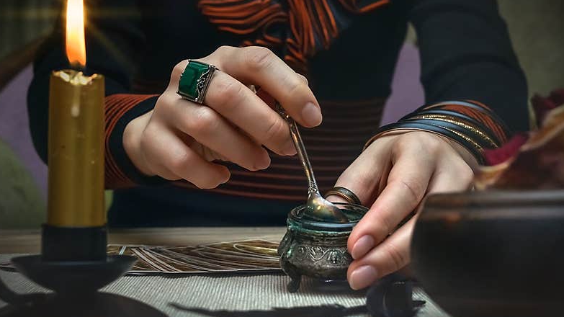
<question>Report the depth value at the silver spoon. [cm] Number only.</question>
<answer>49</answer>
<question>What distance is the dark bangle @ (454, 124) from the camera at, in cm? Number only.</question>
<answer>51</answer>
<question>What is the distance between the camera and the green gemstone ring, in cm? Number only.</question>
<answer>49</answer>
